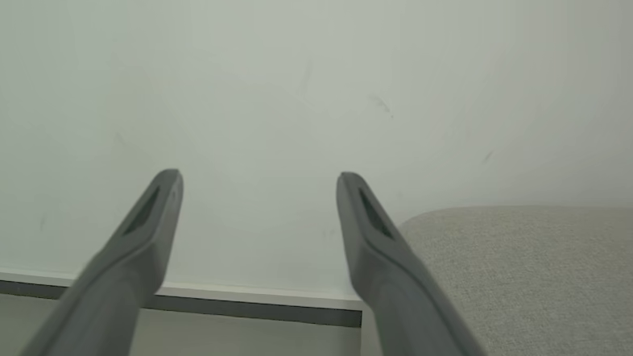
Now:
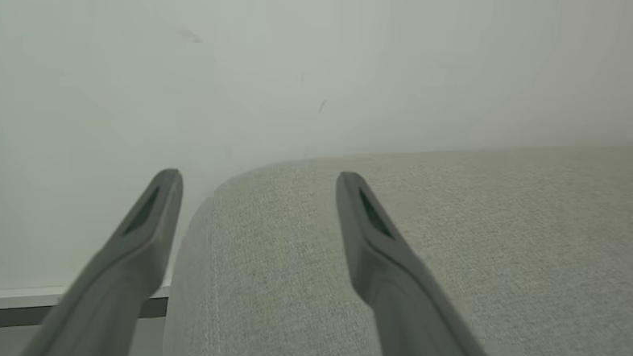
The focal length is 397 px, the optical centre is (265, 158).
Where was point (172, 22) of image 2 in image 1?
[367, 98]
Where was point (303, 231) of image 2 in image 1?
[488, 264]
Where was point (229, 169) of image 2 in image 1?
[402, 210]
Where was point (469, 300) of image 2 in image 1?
[625, 321]
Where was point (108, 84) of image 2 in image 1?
[315, 143]
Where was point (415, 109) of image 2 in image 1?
[580, 165]
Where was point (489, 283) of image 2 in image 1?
out of view
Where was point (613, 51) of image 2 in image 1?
out of view
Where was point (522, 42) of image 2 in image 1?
out of view
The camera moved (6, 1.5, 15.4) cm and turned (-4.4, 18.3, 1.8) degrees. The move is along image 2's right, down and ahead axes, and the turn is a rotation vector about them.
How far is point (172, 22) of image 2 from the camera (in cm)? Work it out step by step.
In image 1: (367, 98)
Lens distortion: small
Without the rotation = (367, 98) rotated by (4.4, -18.3, -1.8) degrees = (236, 67)
Shift in x = 236 - 172 = 64 px
Pixels from centre = 236 - 265 = -29 px
Depth = (focal length · move right - pixels from centre · move ahead) / shift = (397 · 6 - (-29) · 15.4) / 64 = (2382 - (-446.6)) / 64 = 2828.6 / 64 = 44.2 cm
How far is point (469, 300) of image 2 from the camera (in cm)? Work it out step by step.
In image 1: (625, 321)
Lens distortion: too large to triangulate
Depth by eye ≈ 20.5 cm
